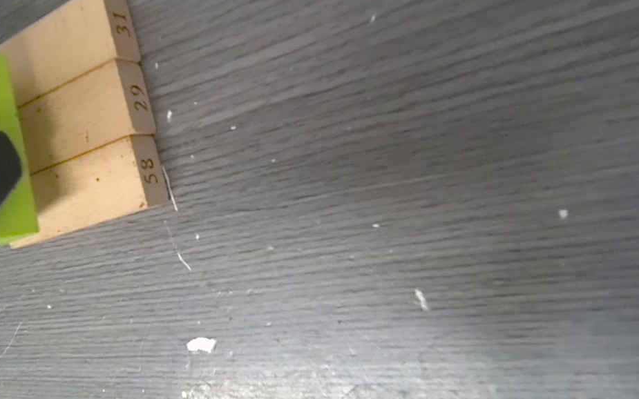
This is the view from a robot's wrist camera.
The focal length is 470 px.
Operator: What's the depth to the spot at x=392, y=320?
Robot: 15.0 cm
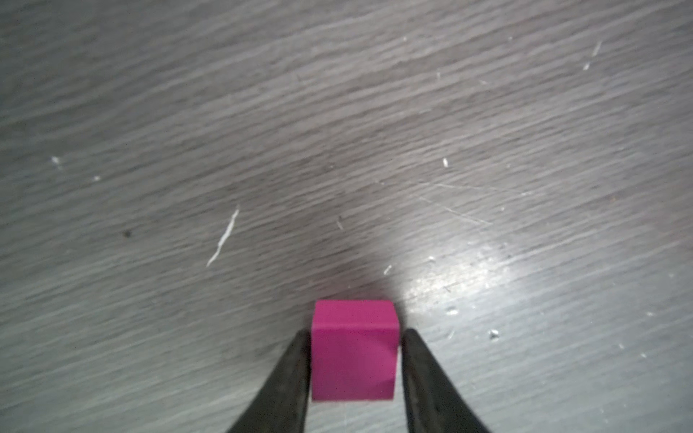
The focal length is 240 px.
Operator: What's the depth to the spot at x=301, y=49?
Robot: 7.5 cm
